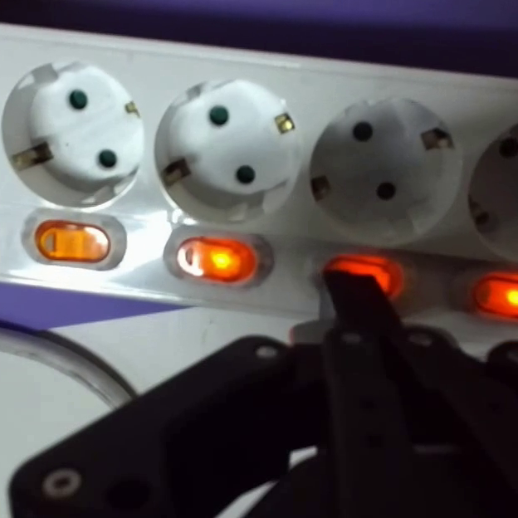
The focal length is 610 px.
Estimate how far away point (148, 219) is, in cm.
17.2
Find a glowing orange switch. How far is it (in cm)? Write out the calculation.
Position in the image: (381, 267)
Opposite edges: (338, 255), (403, 286)
Apparent size = sqrt((403 - 338)^2 + (286 - 255)^2) = 72 px
Actual size: about 2.0 cm
Depth = focal length * actual size / apparent size = 610 * 2.0 / 72 = 16.9 cm
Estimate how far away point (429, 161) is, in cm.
17.2
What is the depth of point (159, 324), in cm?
22.2
